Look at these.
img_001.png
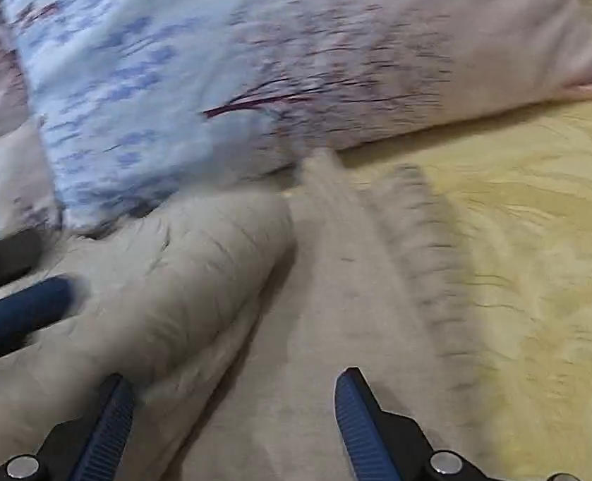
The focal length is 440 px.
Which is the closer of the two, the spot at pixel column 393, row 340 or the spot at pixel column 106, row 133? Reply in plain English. Between the spot at pixel column 393, row 340 and the spot at pixel column 106, row 133, the lens is nearest to the spot at pixel column 393, row 340.
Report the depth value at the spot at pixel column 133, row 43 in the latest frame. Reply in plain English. From where the picture was taken, the spot at pixel column 133, row 43 in the latest frame is about 22.3cm away.
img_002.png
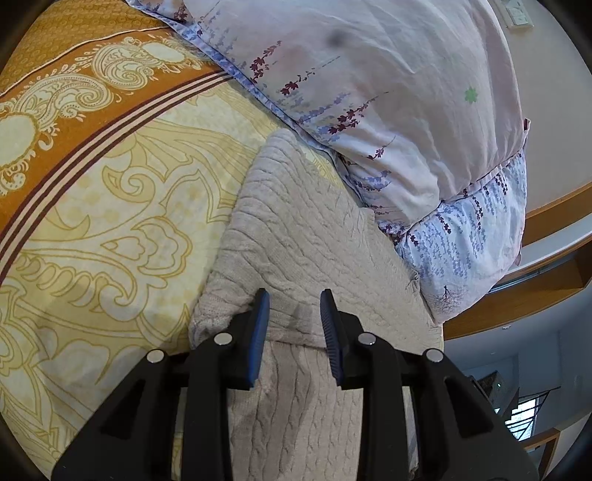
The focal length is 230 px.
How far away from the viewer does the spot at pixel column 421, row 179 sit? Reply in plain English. The depth at the spot at pixel column 421, row 179 is 26.3cm.
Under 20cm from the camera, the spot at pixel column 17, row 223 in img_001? No.
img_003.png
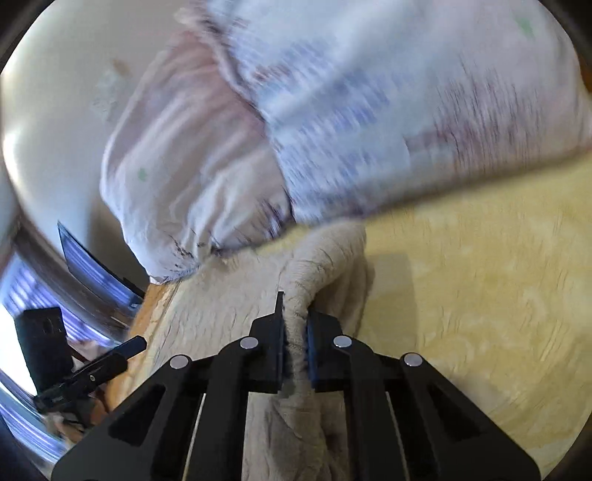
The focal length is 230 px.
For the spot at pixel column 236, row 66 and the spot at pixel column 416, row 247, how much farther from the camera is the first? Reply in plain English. Relative to the spot at pixel column 416, row 247, the spot at pixel column 236, row 66 is further back by 3.9cm.
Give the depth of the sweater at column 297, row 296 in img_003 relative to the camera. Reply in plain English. The camera is separated from the sweater at column 297, row 296 in img_003 by 11.1cm.
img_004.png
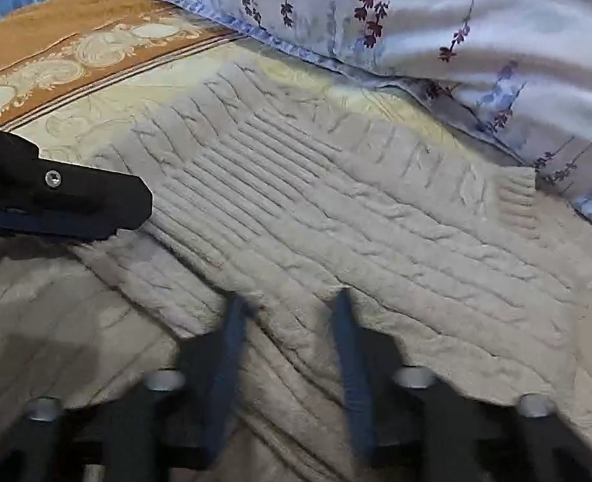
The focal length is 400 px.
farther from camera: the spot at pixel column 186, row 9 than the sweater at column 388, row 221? Yes.
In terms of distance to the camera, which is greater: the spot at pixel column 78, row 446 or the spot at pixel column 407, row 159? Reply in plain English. Checking the spot at pixel column 78, row 446 against the spot at pixel column 407, row 159, the farther from the camera turns out to be the spot at pixel column 407, row 159.
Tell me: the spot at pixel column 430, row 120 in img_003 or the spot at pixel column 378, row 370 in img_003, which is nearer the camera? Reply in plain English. In the comparison between the spot at pixel column 430, row 120 in img_003 and the spot at pixel column 378, row 370 in img_003, the closer to the camera is the spot at pixel column 378, row 370 in img_003.
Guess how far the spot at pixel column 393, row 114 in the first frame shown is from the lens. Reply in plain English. Looking through the camera, the spot at pixel column 393, row 114 in the first frame shown is about 23.4cm away.
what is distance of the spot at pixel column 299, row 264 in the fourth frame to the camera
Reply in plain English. The camera sees the spot at pixel column 299, row 264 in the fourth frame at a depth of 15.5cm.
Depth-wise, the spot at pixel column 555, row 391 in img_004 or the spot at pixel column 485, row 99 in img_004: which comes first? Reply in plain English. Of the spot at pixel column 485, row 99 in img_004 and the spot at pixel column 555, row 391 in img_004, the one nearer the lens is the spot at pixel column 555, row 391 in img_004.
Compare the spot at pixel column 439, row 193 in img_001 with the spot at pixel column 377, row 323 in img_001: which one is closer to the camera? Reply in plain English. Weighing the spot at pixel column 439, row 193 in img_001 against the spot at pixel column 377, row 323 in img_001 for camera distance, the nearer is the spot at pixel column 377, row 323 in img_001.
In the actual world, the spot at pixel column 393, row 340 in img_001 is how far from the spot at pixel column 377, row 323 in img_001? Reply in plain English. The spot at pixel column 377, row 323 in img_001 lies at a distance from the spot at pixel column 393, row 340 in img_001 of about 0.9cm.
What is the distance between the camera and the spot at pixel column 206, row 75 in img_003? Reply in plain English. From the lens, the spot at pixel column 206, row 75 in img_003 is about 23.3cm away.
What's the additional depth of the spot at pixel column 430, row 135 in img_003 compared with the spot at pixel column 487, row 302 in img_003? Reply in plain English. Along the optical axis, the spot at pixel column 430, row 135 in img_003 is offset behind the spot at pixel column 487, row 302 in img_003 by 3.2cm.
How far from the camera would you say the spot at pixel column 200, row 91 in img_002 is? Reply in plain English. Measured from the camera, the spot at pixel column 200, row 91 in img_002 is 14.6cm away.
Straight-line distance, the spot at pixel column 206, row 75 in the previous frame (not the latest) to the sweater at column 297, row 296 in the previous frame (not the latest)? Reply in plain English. The actual distance between the spot at pixel column 206, row 75 in the previous frame (not the latest) and the sweater at column 297, row 296 in the previous frame (not the latest) is close to 30.6cm.
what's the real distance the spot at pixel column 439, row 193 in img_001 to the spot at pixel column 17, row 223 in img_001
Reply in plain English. The distance from the spot at pixel column 439, row 193 in img_001 to the spot at pixel column 17, row 223 in img_001 is 31.6cm.
